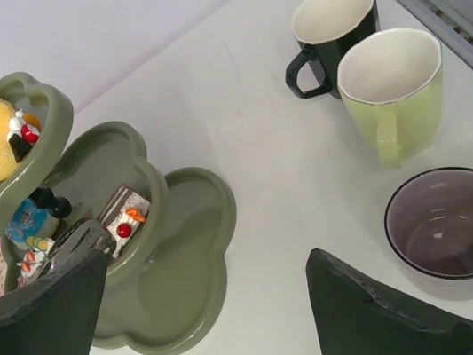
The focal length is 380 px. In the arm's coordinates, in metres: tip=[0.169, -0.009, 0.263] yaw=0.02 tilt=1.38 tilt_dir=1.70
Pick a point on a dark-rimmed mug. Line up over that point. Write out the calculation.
Dark-rimmed mug: at (456, 216)
Spot straight below the gripper: (342, 340)
Error right in the picture ≈ 0.115 m
Error up in the picture ≈ 0.092 m
Picture right, in the arm's axes = (cos(yaw), sin(yaw)) = (cos(0.02), sin(0.02)) = (1.000, 0.020)
Picture up, in the arm's axes = (-sin(yaw), cos(yaw)) = (-0.020, 1.000)
Move = error right × picture right + error up × picture up = 0.115 × (1.000, 0.020) + 0.092 × (-0.020, 1.000) = (0.113, 0.094) m
New position = tip + move = (0.169, -0.009) + (0.113, 0.094) = (0.282, 0.085) m
Distance to move = √(0.113² + 0.094²) = 0.147 m
Already lined up (within 0.02 m)? 0.147 ≥ 0.02, so no
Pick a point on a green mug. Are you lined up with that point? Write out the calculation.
Green mug: at (390, 66)
Spot straight below the gripper: (342, 340)
Error right in the picture ≈ 0.095 m
Error up in the picture ≈ 0.230 m
Picture right, in the arm's axes = (cos(yaw), sin(yaw)) = (cos(0.02), sin(0.02)) = (1.000, 0.020)
Picture up, in the arm's axes = (-sin(yaw), cos(yaw)) = (-0.020, 1.000)
Move = error right × picture right + error up × picture up = 0.095 × (1.000, 0.020) + 0.230 × (-0.020, 1.000) = (0.090, 0.232) m
New position = tip + move = (0.169, -0.009) + (0.090, 0.232) = (0.259, 0.223) m
Distance to move = √(0.090² + 0.232²) = 0.249 m
Lined up (within 0.02 m)? 0.249 ≥ 0.02, so no
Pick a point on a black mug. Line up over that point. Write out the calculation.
Black mug: at (333, 22)
Spot straight below the gripper: (342, 340)
Error right in the picture ≈ 0.055 m (measured parallel to the ground, though from here the point appears left of the landing spot)
Error up in the picture ≈ 0.295 m
Picture right, in the arm's axes = (cos(yaw), sin(yaw)) = (cos(0.02), sin(0.02)) = (1.000, 0.020)
Picture up, in the arm's axes = (-sin(yaw), cos(yaw)) = (-0.020, 1.000)
Move = error right × picture right + error up × picture up = 0.055 × (1.000, 0.020) + 0.295 × (-0.020, 1.000) = (0.049, 0.296) m
New position = tip + move = (0.169, -0.009) + (0.049, 0.296) = (0.218, 0.287) m
Distance to move = √(0.049² + 0.296²) = 0.300 m
Already lined up (within 0.02 m)? 0.300 ≥ 0.02, so no
